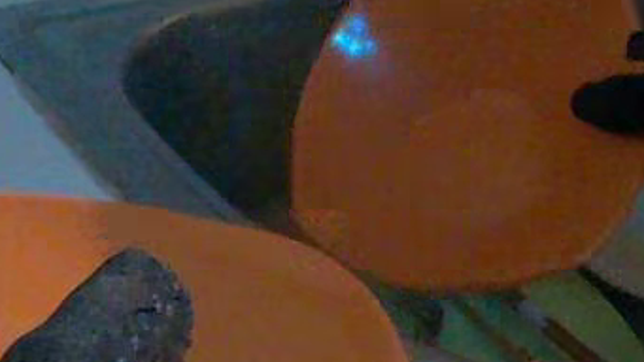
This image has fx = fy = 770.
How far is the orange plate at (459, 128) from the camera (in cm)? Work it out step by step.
Real size ≈ 16.1 cm
Edge pixels: (295, 128), (592, 128)
Size in the image = 592 - 295 = 297 px
Distance = focal length · real size / size in the image = 770 · 16.1 / 297 = 41.7 cm
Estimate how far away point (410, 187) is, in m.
0.42
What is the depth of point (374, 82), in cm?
44.0
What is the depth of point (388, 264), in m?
0.39
